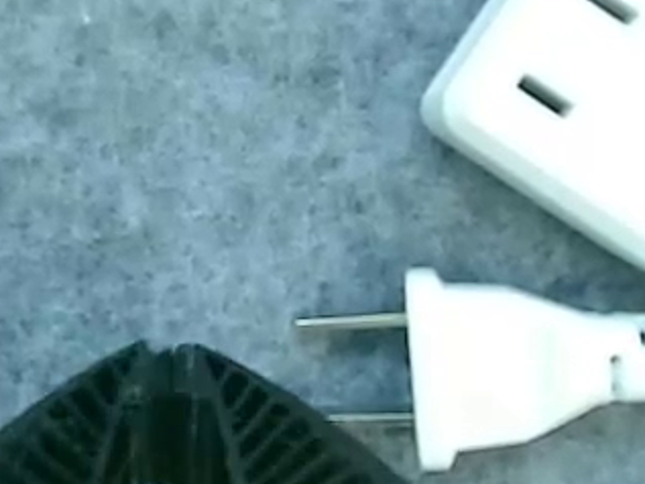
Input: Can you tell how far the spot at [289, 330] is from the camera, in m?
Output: The depth is 0.122 m.
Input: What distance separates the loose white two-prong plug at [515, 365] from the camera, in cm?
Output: I'd say 11.0 cm.
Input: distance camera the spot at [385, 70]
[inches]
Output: It's roughly 4.7 in from the lens.
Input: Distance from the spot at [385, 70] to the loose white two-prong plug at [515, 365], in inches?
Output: That's roughly 1.6 in.
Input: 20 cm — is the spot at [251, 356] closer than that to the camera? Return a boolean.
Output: True
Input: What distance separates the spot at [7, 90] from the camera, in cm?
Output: Roughly 11.8 cm from the viewpoint.
